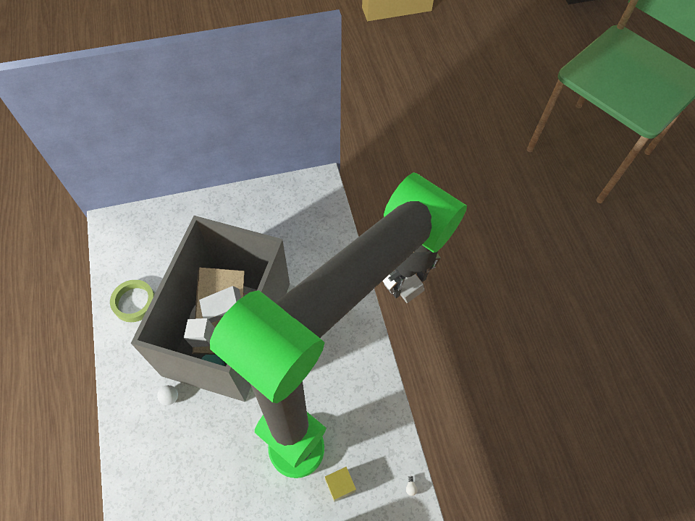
Of point [11, 511] and the block located at [218, 303], the more distant from the viewpoint is point [11, 511].
From the lens, point [655, 341] is about 222.9 centimetres away.
The straight-line distance between the bulb located at [411, 486] and point [392, 292] is 41.1 centimetres.
Seen from the camera, of point [211, 263] and the bulb located at [411, 486] the further one is point [211, 263].
